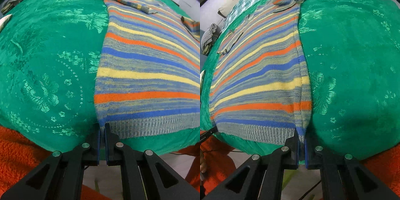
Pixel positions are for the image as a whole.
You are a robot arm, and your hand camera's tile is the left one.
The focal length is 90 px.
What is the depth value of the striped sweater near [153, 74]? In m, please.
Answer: 0.108 meters.
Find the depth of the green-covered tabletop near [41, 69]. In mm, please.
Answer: 112 millimeters.
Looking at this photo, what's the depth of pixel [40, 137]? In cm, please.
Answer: 10.7 centimeters.
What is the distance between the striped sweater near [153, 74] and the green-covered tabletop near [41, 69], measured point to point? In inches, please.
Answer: 6.1 inches.
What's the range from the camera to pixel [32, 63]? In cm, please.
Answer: 11.3 centimeters.
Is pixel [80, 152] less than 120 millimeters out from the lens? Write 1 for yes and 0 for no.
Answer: 1
